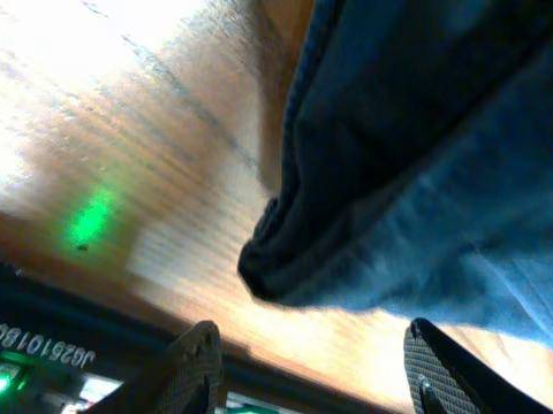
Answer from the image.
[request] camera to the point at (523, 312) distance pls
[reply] 0.121 m
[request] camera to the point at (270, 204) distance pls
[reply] 0.104 m
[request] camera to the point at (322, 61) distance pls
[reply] 0.068 m
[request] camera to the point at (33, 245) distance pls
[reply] 0.141 m
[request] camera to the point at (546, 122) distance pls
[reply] 0.069 m
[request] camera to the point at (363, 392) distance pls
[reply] 0.256 m
